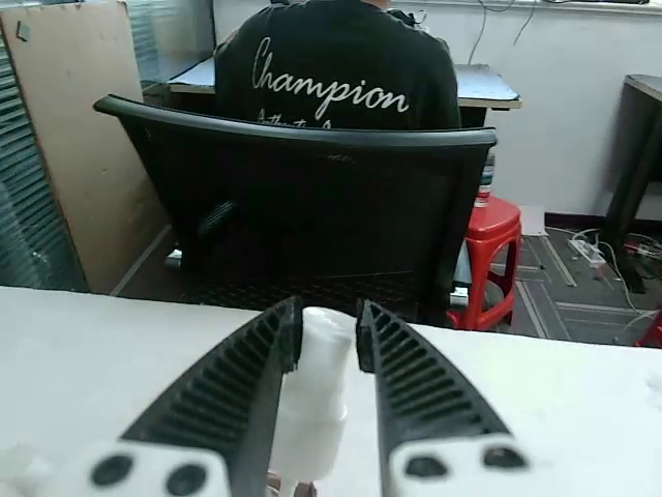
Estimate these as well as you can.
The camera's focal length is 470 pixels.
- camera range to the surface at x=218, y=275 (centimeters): 77.7
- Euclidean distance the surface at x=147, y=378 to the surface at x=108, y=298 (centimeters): 15.1
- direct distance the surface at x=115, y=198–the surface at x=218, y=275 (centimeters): 80.3
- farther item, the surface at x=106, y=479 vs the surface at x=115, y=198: surface at x=115, y=198
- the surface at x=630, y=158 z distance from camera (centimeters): 204.8
